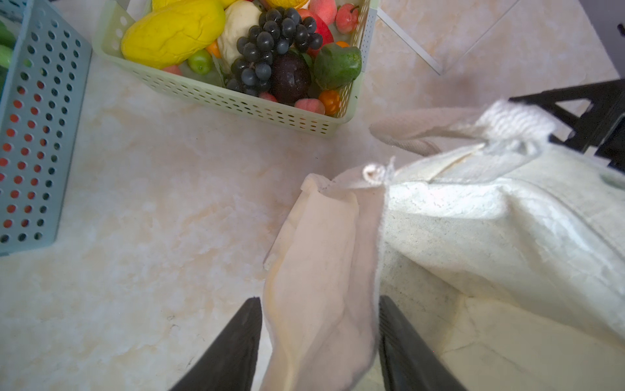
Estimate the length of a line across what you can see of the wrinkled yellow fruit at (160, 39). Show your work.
Physical size: about 12.1 cm
Opposite edges: (123, 54), (224, 14)
Apparent size = sqrt((224 - 123)^2 + (54 - 14)^2) = 109 px
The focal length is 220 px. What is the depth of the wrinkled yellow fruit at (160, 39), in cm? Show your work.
Depth = focal length * physical size / apparent size = 220 * 12.1 / 109 = 24.4 cm
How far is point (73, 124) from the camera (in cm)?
29.5
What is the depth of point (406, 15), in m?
0.36
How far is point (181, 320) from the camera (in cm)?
28.6
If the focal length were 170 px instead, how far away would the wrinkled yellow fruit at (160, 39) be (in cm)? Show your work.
Depth = focal length * physical size / apparent size = 170 * 12.1 / 109 = 18.9 cm
